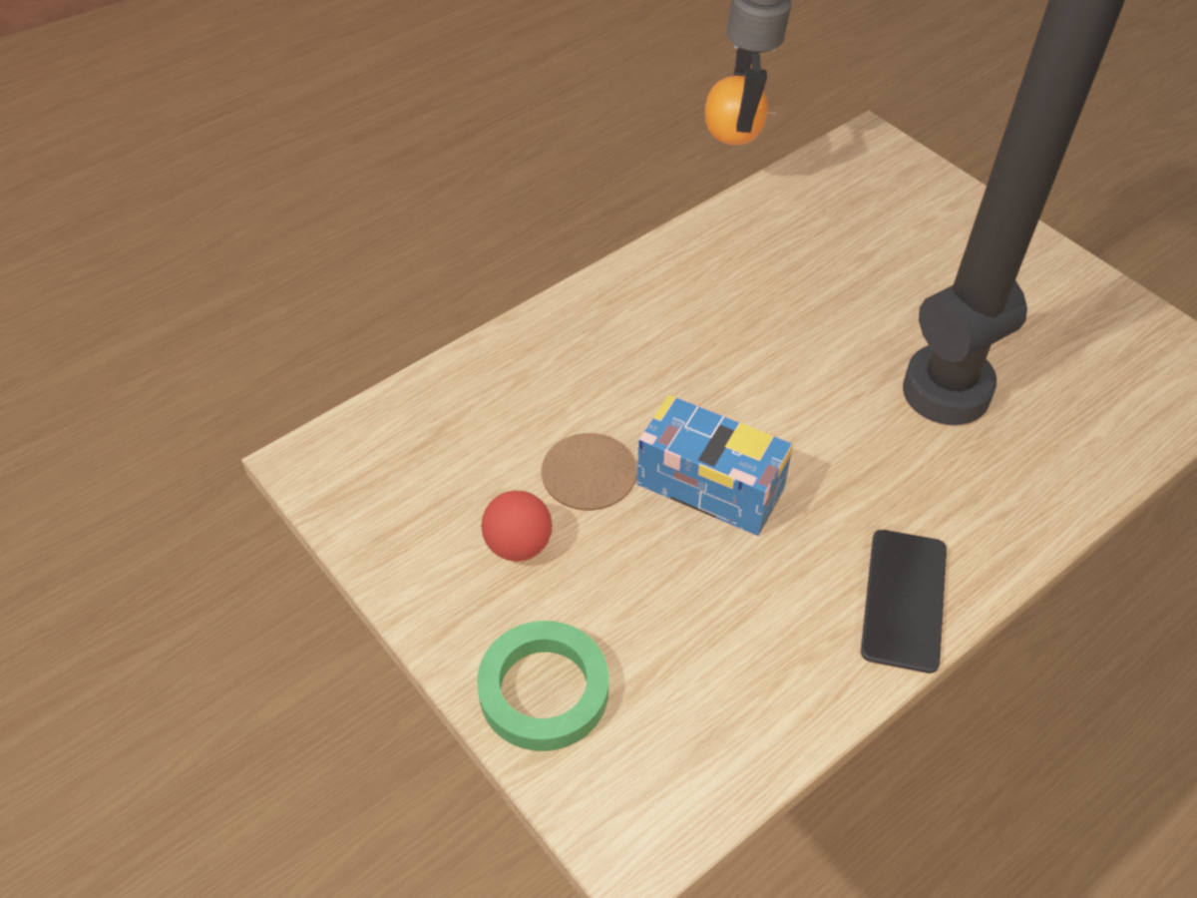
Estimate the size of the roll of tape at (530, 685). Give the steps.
True span ≈ 11.2 cm
Edge pixels: (477, 685), (607, 685)
Span in pixels = 607 - 477 = 130 px
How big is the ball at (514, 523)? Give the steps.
True span ≈ 6.4 cm
Edge pixels: (491, 500), (541, 550)
Span in pixels = sqrt((541 - 491)^2 + (550 - 500)^2) = 71 px
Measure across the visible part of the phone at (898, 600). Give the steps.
True span ≈ 7.0 cm
Edge pixels: (865, 597), (943, 605)
Span in pixels = sqrt((943 - 865)^2 + (605 - 597)^2) = 78 px
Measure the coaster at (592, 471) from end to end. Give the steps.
True span ≈ 9.4 cm
Edge pixels: (542, 471), (635, 471)
Span in pixels = 635 - 542 = 93 px
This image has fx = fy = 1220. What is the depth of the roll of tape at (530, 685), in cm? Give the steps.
Depth = focal length * true span / span in pixels = 1220 * 11.2 / 130 = 105.1 cm
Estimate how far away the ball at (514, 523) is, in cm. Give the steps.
Depth = focal length * true span / span in pixels = 1220 * 6.4 / 71 = 110.0 cm
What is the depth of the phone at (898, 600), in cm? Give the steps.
Depth = focal length * true span / span in pixels = 1220 * 7.0 / 78 = 109.5 cm
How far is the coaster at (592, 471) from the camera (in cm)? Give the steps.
Depth = focal length * true span / span in pixels = 1220 * 9.4 / 93 = 123.3 cm
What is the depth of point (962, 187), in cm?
149.5
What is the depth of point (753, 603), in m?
1.128
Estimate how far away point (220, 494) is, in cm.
231.9
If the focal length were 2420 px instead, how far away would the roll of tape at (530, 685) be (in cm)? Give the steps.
Depth = focal length * true span / span in pixels = 2420 * 11.2 / 130 = 208.5 cm
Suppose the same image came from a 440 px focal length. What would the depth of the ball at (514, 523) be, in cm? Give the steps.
Depth = focal length * true span / span in pixels = 440 * 6.4 / 71 = 39.7 cm
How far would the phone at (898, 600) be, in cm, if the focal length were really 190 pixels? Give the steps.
Depth = focal length * true span / span in pixels = 190 * 7.0 / 78 = 17.1 cm
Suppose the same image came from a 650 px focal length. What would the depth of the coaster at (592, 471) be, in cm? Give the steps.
Depth = focal length * true span / span in pixels = 650 * 9.4 / 93 = 65.7 cm
